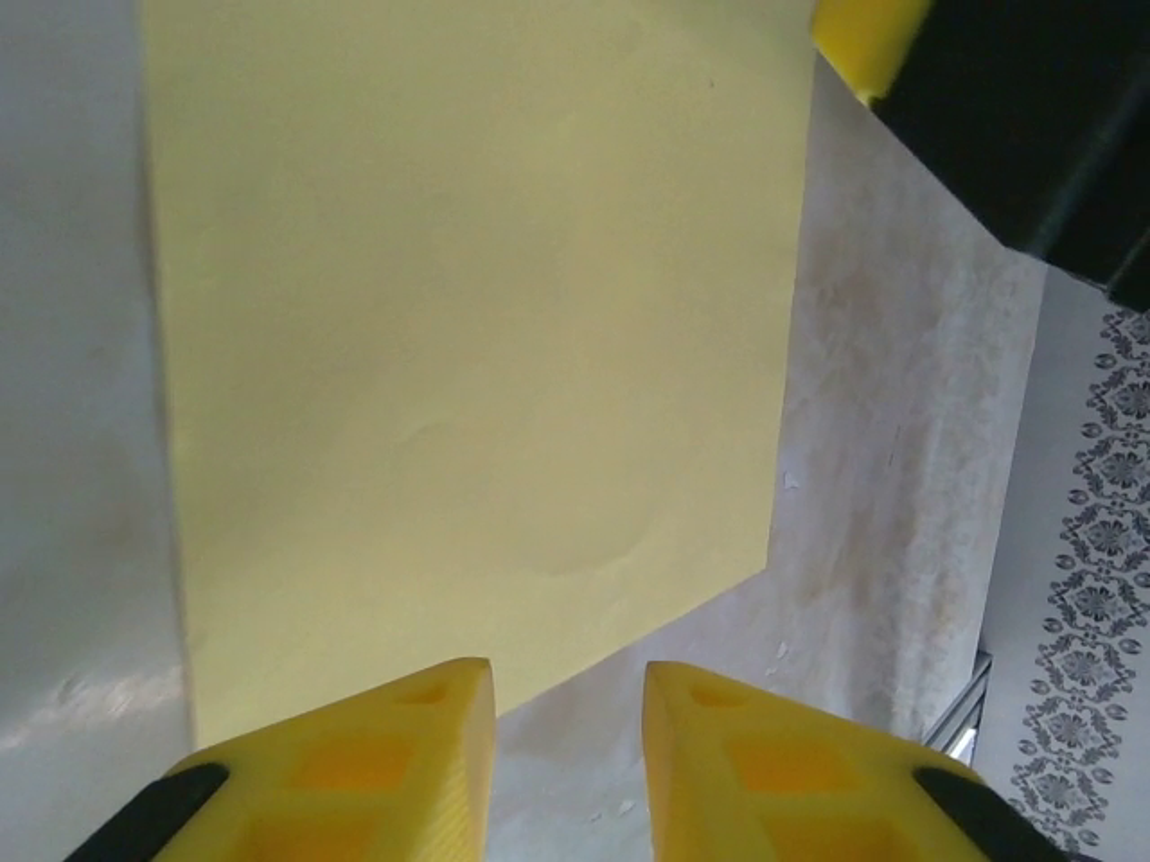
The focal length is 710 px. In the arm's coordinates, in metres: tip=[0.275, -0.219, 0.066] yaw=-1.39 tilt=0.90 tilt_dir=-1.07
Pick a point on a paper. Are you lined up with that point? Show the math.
Paper: pixel (477, 243)
Spot straight below the gripper: (348, 588)
Offset right in the picture ≈ 0.031 m
Offset up in the picture ≈ 0.062 m
Picture right, in the arm's axes = (cos(yaw), sin(yaw)) = (cos(-1.39), sin(-1.39)) = (0.180, -0.984)
Picture up, in the arm's axes = (-sin(yaw), cos(yaw)) = (0.984, 0.180)
Move = offset right * picture right + offset up * picture up = 0.031 * (0.180, -0.984) + 0.062 * (0.984, 0.180) = (0.067, -0.019) m
New position = tip + move = (0.275, -0.219) + (0.067, -0.019) = (0.342, -0.238) m
Distance to move = sqrt(0.067^2 + (-0.019)^2) = 0.070 m
Lined up (within 0.02 m)? 0.070 >= 0.02, so no
